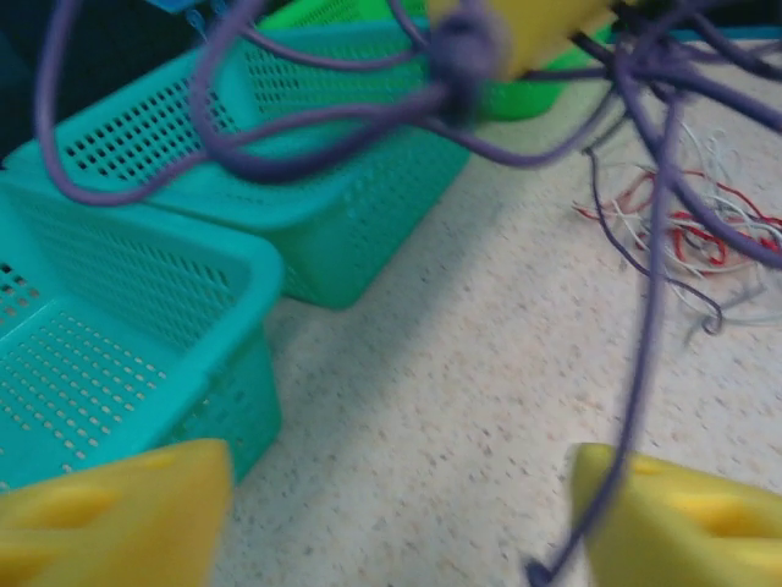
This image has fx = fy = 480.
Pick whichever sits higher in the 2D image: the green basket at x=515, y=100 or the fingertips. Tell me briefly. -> The green basket at x=515, y=100 is higher in the 2D image.
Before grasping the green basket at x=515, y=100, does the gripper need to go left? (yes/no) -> no
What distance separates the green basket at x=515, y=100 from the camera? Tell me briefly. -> Maybe 42.4 cm.
